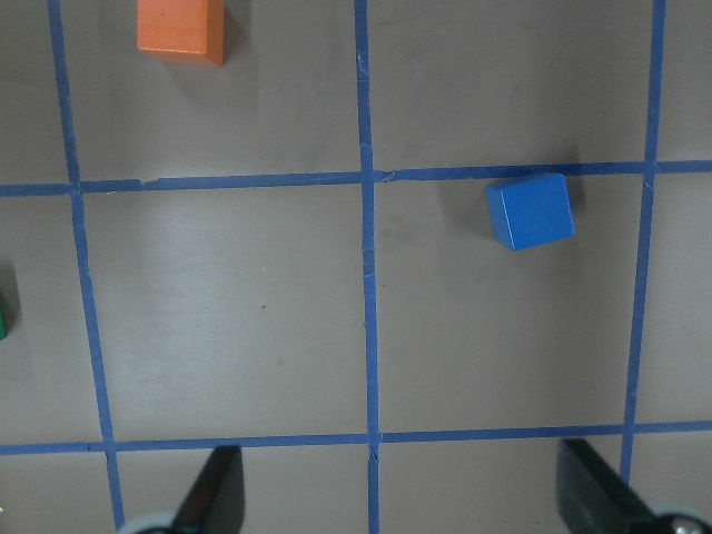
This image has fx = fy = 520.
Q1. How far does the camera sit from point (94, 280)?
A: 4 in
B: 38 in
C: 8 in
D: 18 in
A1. D

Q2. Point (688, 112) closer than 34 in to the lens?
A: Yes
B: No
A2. A

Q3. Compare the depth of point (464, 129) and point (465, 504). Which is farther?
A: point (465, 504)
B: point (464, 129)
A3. A

